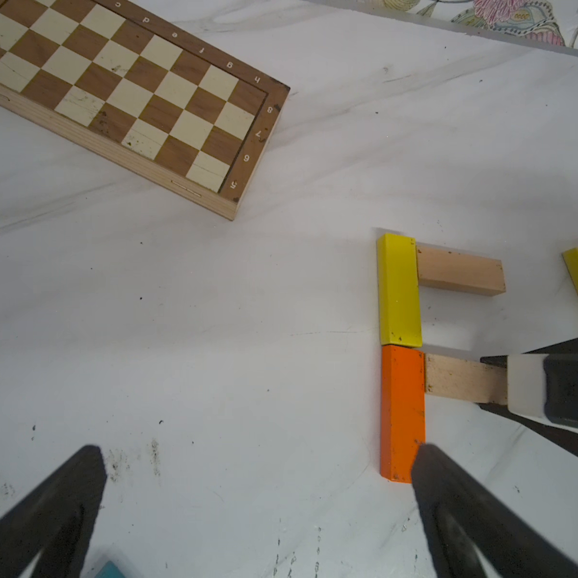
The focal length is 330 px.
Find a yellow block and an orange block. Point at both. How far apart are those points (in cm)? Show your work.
Yellow block: at (397, 269), depth ≈ 27.1 cm
Orange block: at (400, 360), depth ≈ 25.0 cm
Gap across the image ≈ 6.6 cm
Depth gap = 27.1 - 25.0 = 2.1 cm
Distance = sqrt(gap across the image^2 + depth gap^2) = sqrt(6.6^2 + 2.1^2) = 6.9 cm
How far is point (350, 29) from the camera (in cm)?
36.6
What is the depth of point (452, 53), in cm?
39.1
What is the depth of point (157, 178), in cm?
25.5
